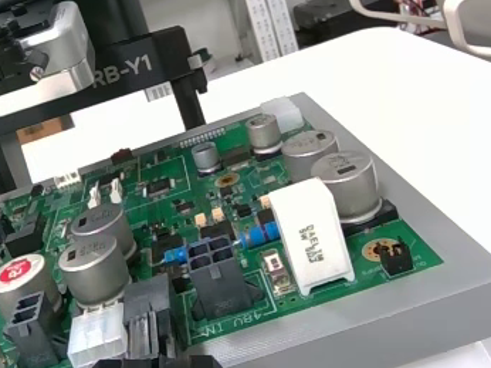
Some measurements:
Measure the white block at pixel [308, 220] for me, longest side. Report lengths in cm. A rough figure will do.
3 cm.

